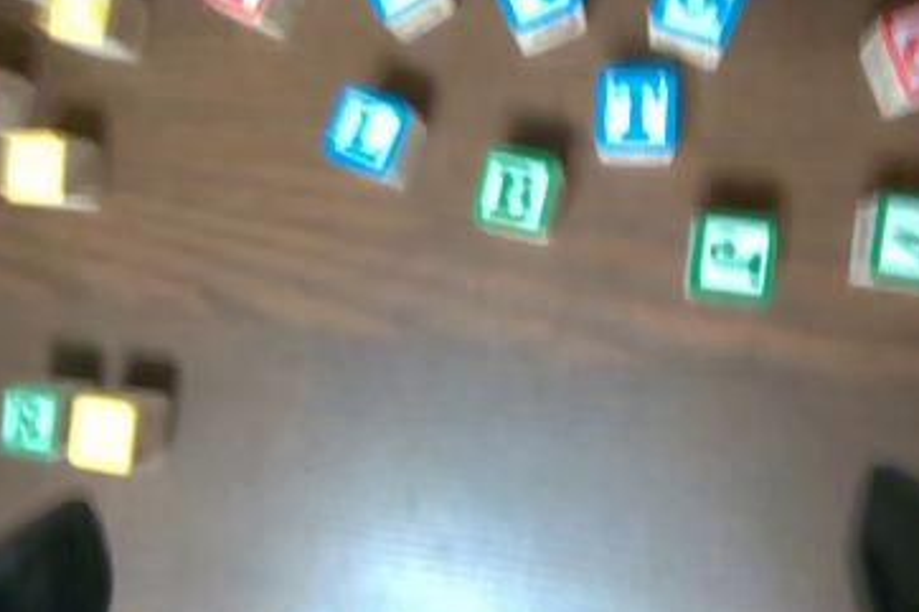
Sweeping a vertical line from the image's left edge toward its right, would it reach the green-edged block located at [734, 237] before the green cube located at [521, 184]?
no
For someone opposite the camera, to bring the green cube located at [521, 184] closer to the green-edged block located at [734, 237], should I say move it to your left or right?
left
